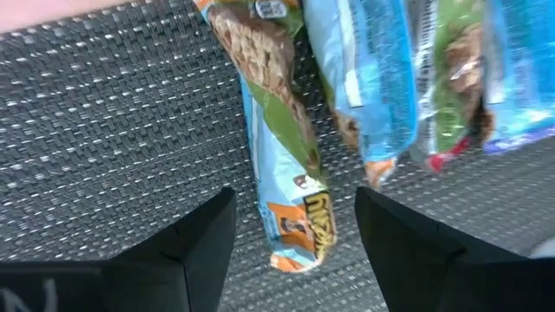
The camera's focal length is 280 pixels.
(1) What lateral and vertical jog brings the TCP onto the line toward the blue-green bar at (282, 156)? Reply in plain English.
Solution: The move is 8mm left and 18mm up.
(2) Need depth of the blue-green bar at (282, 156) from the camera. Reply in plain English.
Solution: 105mm or so.
